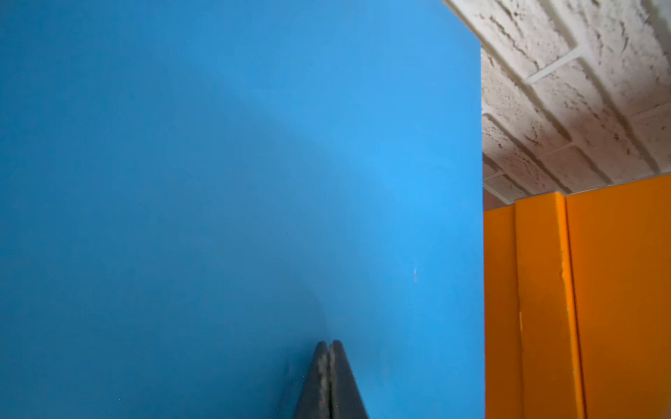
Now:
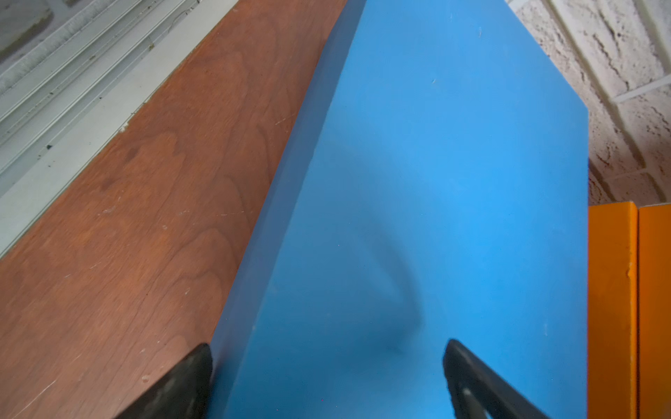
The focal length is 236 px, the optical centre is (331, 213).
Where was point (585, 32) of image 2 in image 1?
[481, 16]
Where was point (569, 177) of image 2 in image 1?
[467, 209]
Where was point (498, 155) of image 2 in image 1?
[352, 232]
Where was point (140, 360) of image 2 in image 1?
out of view
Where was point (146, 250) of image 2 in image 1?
out of view
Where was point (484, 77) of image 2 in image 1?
[320, 129]
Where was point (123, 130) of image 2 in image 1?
out of view
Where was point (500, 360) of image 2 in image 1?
out of view
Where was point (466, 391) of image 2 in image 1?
on the gripper
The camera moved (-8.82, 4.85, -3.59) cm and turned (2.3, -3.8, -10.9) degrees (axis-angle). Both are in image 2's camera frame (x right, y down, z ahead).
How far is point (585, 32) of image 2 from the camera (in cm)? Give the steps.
Same point in image 1: (481, 16)
Lens distortion: small, but non-square pixels can throw off triangulation
Estimated depth ≈ 25.8 cm
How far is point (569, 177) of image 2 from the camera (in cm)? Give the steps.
Same point in image 1: (467, 209)
Lens distortion: small
Corrected for the turn = (467, 209) rotated by (-2.3, 3.8, 10.9) degrees = (486, 247)
Disparity in x = 486 - 569 = -83 px
Pixels from centre = 486 - 331 = 155 px
Depth = (focal length * move right - pixels from centre * move ahead) / disparity = (236 * (-8.82) - 155 * (-3.59)) / (-83) = (-2081.52 - (-556.45)) / (-83) = -1525.07 / (-83) = 18.4 cm
